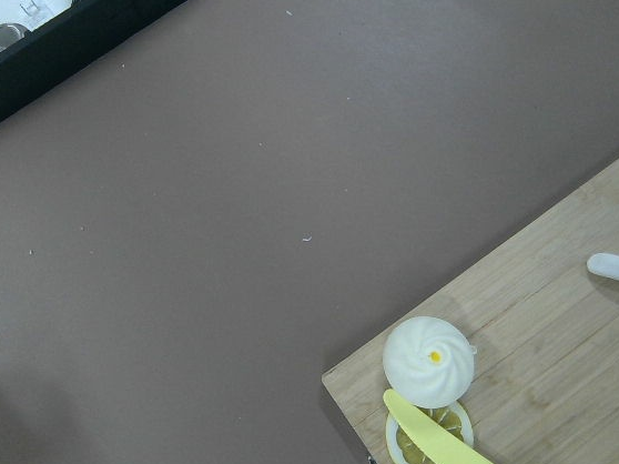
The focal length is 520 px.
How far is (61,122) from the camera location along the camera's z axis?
0.465 meters

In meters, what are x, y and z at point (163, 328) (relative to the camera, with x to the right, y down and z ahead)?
(-0.114, 0.075, 0.401)

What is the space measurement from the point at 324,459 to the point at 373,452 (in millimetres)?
37

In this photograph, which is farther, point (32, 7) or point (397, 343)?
point (32, 7)

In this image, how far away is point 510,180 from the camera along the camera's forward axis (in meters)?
0.417

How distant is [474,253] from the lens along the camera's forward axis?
0.401 m

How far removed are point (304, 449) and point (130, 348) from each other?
0.503ft

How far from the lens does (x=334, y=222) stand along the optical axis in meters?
0.417

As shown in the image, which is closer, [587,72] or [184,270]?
[184,270]

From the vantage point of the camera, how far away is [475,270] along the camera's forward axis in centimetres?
38.4

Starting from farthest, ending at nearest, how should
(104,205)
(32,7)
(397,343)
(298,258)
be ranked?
(32,7)
(104,205)
(298,258)
(397,343)

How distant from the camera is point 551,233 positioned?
388 millimetres

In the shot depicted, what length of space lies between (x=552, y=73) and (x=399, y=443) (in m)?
0.326

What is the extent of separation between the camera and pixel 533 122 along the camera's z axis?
431mm

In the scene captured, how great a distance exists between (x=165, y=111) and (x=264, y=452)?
11.71 inches

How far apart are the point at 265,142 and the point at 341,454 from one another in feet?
0.833

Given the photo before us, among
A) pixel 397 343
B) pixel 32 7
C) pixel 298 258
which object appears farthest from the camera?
pixel 32 7

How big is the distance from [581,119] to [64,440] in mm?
478

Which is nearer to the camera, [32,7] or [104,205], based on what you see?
[104,205]

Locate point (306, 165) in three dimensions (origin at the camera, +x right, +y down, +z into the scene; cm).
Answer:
(-0.2, -5.5, 43.4)

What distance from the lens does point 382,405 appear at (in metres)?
0.357

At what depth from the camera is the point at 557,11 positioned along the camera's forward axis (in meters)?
0.461

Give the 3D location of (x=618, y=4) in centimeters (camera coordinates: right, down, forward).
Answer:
(27.1, -19.9, 45.8)
